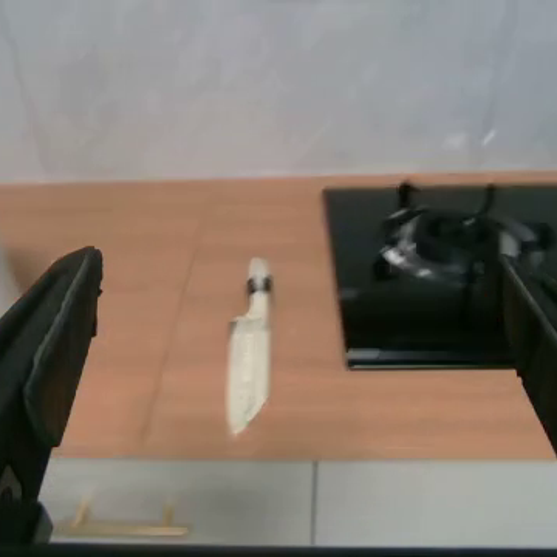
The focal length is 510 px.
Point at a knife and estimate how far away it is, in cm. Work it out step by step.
Position in the image: (249, 356)
Edge pixels: (229, 345), (269, 347)
Span in the image = sqrt((269 - 229)^2 + (347 - 345)^2) = 40 px
Real span ≈ 4.5 cm
Distance = focal length * real span / span in the image = 510 * 4.5 / 40 = 57.4 cm
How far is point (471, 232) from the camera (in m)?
0.708
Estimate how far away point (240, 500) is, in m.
0.432
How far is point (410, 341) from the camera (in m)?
0.567
